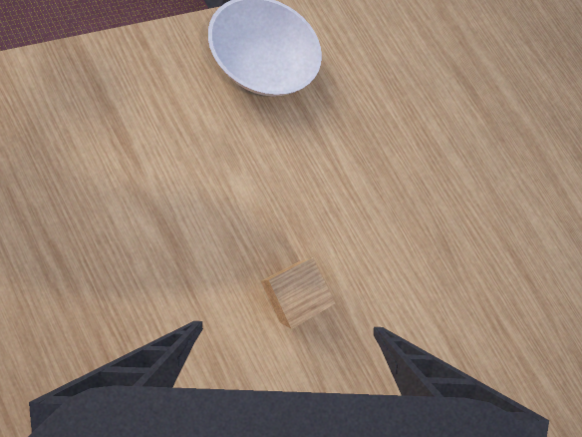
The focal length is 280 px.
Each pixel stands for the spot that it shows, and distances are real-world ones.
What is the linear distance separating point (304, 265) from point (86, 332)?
5.69 inches

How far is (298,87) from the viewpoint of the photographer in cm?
22.9

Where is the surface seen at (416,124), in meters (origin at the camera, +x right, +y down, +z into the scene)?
(0.126, -0.095, 0.285)

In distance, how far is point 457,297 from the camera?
0.25 meters

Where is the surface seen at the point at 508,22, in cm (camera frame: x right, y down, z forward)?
(28.0, -25.2, 36.6)

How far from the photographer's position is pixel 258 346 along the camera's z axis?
7.77 inches

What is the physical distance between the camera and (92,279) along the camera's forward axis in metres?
0.18

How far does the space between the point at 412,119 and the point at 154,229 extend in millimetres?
260

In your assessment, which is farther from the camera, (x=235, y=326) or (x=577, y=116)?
(x=577, y=116)

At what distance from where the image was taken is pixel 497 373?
0.792 feet

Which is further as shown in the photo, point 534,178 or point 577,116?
point 577,116

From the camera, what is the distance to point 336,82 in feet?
0.89

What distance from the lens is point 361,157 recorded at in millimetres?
258

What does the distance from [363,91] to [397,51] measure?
2.86 inches

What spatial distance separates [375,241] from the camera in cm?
24.1

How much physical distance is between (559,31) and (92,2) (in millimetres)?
1345

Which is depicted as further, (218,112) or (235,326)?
(218,112)
